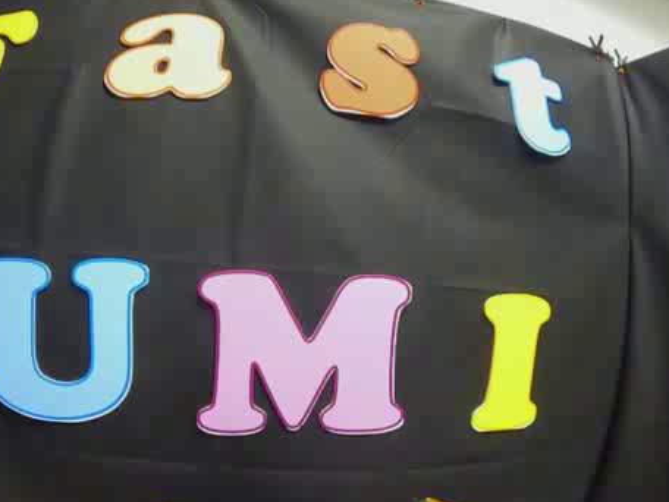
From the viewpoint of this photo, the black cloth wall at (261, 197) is 79.7 cm away.
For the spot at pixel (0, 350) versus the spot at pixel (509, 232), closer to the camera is the spot at pixel (0, 350).
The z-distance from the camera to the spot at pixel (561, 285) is 91.1 cm.
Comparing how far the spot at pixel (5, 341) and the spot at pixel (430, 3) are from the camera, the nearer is the spot at pixel (5, 341).
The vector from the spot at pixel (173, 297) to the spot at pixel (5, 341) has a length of 32.6 cm.
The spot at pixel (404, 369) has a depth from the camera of 80.9 cm.
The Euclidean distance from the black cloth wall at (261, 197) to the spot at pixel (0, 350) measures 55.8 cm.
